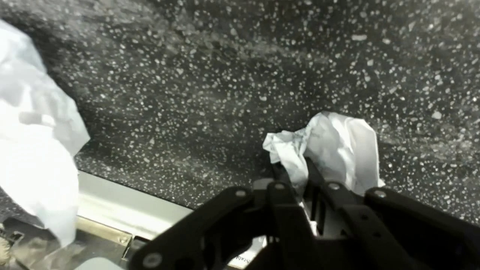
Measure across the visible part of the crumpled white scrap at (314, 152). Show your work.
Actual span ≈ 6.5 cm
Opposite edges: (265, 150), (378, 155)
Span in the image = √((378 - 265)² + (155 - 150)²) = 113 px
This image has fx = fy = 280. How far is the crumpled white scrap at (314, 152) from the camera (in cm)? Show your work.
Depth = focal length · actual span / span in the image = 280 · 6.5 / 113 = 16.1 cm
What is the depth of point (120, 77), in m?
0.168
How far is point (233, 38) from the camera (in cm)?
14.4
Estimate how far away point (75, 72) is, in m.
0.171
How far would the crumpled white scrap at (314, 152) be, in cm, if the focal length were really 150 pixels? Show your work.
Depth = focal length · actual span / span in the image = 150 · 6.5 / 113 = 8.6 cm
